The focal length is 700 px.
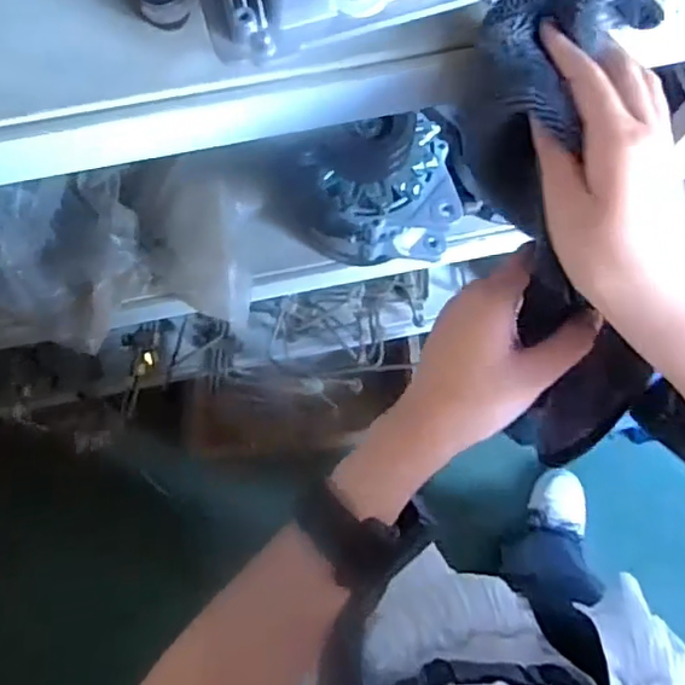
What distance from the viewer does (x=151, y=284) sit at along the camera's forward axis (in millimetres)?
686

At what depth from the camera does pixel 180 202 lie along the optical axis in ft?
2.13

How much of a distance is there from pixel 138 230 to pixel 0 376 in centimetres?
48.8

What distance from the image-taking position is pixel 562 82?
31.8 centimetres

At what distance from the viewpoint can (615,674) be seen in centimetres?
45.8

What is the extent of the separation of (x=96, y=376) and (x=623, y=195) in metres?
0.88

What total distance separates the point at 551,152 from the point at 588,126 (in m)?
0.02

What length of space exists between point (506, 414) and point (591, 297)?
0.08 m

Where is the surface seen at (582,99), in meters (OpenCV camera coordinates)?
(0.111, -0.113, 0.312)

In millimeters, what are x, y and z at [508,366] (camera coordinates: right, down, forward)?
(85, 8, 379)

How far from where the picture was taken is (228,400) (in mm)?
1265

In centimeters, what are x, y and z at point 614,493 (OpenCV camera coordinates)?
(46.7, 24.3, 131.8)

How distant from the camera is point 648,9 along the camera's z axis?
0.34 meters

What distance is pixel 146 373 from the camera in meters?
0.96

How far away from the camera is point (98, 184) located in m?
0.64

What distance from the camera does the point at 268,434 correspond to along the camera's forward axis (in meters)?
1.28

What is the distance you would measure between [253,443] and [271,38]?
102.6cm
